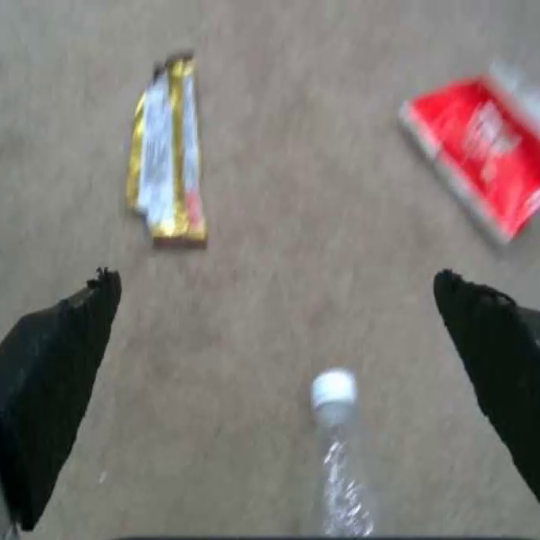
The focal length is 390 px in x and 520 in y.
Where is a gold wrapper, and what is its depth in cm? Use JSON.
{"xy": [167, 148], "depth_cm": 38.9}
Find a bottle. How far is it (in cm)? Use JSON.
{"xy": [341, 457], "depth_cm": 28.2}
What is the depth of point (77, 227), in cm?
35.5
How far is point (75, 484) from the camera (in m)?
0.258
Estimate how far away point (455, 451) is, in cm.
29.2
